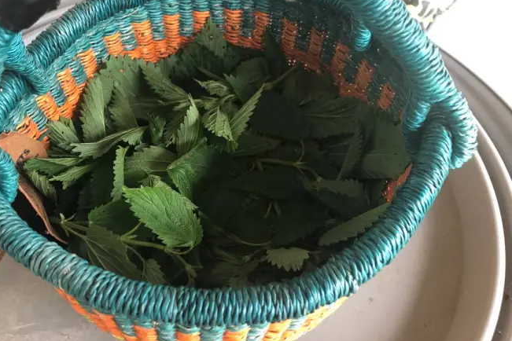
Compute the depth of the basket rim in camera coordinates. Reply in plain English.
About 398 mm from the camera.
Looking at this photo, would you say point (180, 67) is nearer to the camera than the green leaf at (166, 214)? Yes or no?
no
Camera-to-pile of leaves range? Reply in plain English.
Around 547 mm.
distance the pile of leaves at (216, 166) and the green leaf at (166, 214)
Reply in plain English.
Looks like 77 mm.
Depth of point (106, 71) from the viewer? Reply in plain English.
Looks like 565 mm.
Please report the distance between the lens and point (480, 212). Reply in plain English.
Approximately 547 mm.
